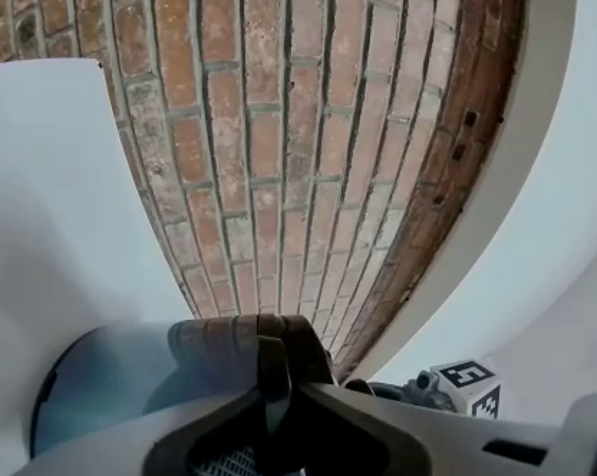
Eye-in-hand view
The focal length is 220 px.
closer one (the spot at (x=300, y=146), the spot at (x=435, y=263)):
The spot at (x=300, y=146)
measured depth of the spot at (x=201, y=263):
44.6 cm
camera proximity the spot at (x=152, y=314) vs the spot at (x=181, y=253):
The spot at (x=152, y=314)
